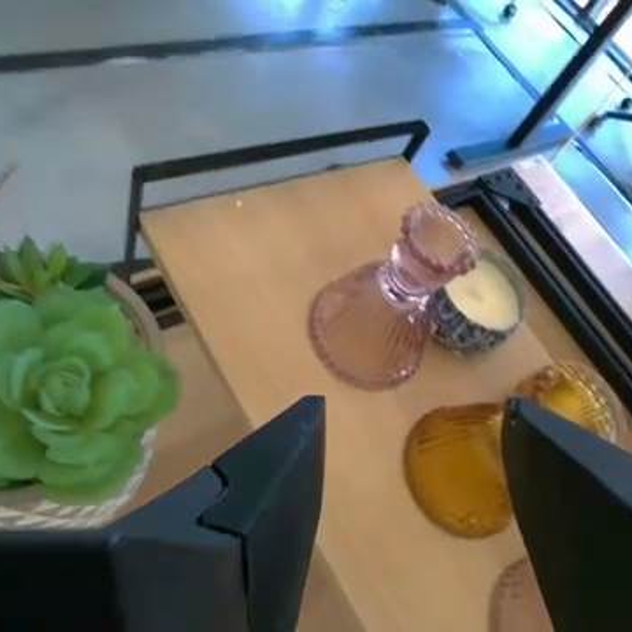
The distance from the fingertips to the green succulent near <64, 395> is 19.2 cm.
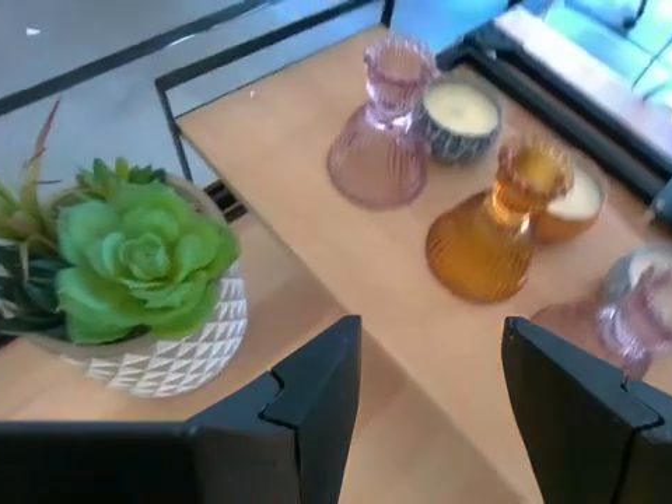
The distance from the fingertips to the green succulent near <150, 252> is 20.5 cm.
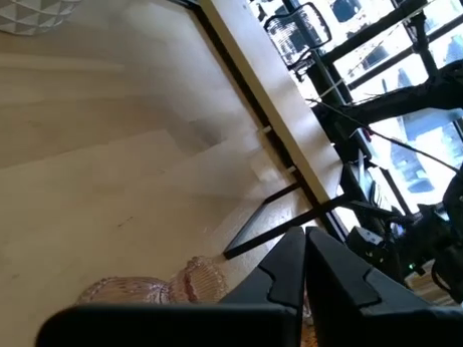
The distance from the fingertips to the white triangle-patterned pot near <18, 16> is 30.5 cm.
